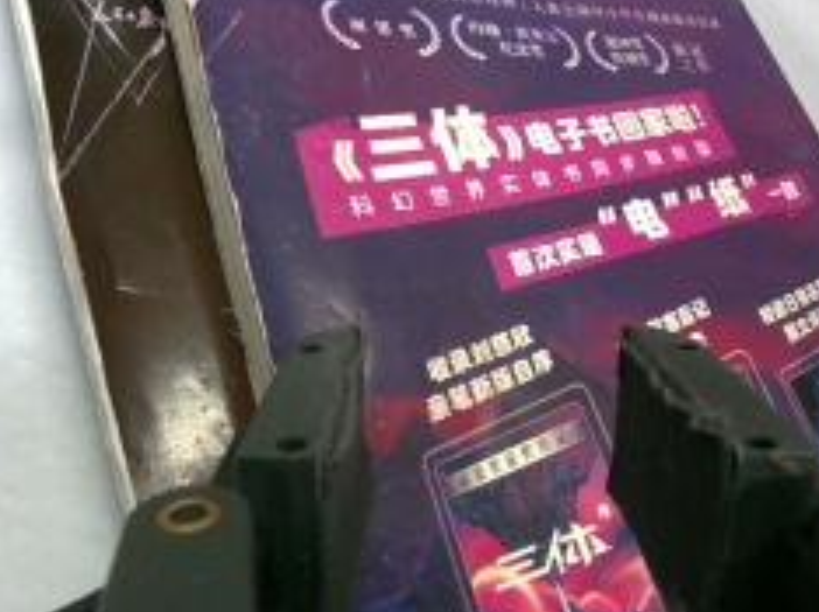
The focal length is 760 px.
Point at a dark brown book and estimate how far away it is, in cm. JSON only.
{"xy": [127, 264], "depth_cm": 13.2}
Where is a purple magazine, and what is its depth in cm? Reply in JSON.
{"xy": [530, 190], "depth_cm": 17.0}
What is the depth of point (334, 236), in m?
0.144
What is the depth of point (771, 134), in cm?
21.7
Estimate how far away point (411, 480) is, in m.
0.130
